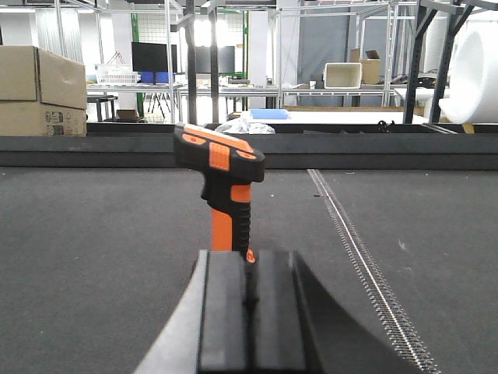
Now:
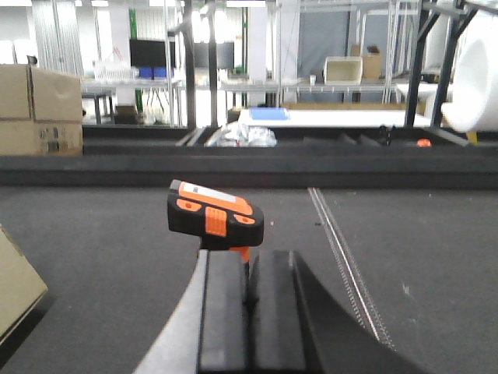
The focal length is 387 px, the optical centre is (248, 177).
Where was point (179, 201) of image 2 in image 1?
[184, 135]
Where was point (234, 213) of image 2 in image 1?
[237, 150]
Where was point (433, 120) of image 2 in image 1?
[431, 118]
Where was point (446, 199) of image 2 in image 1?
[442, 177]
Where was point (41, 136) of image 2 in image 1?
[47, 119]
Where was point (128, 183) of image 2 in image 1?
[131, 164]
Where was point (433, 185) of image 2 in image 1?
[430, 166]
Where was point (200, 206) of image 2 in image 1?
[204, 141]
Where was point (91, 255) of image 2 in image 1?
[96, 219]
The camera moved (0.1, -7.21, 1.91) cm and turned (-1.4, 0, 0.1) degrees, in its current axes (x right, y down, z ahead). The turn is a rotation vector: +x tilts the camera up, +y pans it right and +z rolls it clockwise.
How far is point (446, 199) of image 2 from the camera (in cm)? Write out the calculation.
Same point in image 1: (442, 177)
Lens distortion: small
Corrected for the turn = (442, 177) rotated by (1.4, 0, -0.1) degrees = (442, 167)
Disparity in y = 167 − 199 = -32 px
Pixels from centre = 167 − 177 = -10 px
Depth = (focal length × move down − pixels from centre × move ahead) ÷ disparity = (387 × (-7.21) − (-10) × 1.91) ÷ (-32) = (-2790.27 − (-19.1)) ÷ (-32) = -2771.17 ÷ (-32) = 86.6 cm
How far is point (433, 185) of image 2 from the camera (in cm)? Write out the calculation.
Same point in image 1: (430, 166)
Lens distortion: small
Corrected for the turn = (430, 166) rotated by (1.4, 0, -0.1) degrees = (430, 156)
Disparity in y = 156 − 185 = -29 px
Pixels from centre = 156 − 177 = -21 px
Depth = (focal length × move down − pixels from centre × move ahead) ÷ disparity = (387 × (-7.21) − (-21) × 1.91) ÷ (-29) = (-2790.27 − (-40.11)) ÷ (-29) = -2750.16 ÷ (-29) = 94.8 cm
